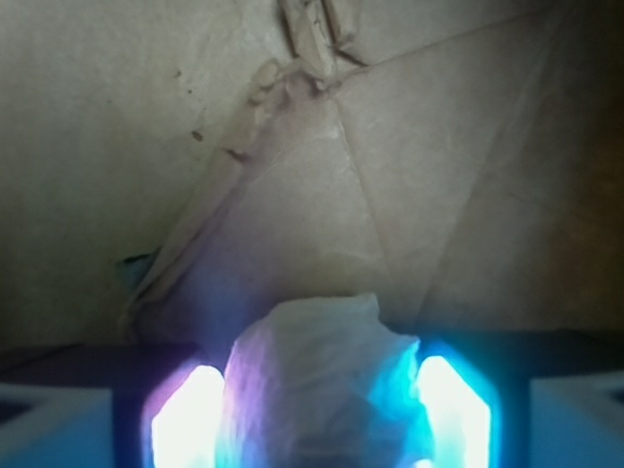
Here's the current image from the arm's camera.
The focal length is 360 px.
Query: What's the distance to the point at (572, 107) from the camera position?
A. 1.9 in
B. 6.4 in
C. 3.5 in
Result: C.
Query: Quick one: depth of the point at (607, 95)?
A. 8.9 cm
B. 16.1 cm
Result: A.
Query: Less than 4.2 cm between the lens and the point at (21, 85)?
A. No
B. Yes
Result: A.
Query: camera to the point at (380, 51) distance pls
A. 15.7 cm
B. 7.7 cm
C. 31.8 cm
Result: B.
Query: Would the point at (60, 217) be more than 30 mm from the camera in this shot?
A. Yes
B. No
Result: A.
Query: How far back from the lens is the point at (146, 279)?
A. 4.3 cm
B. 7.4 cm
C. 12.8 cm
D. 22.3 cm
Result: B.
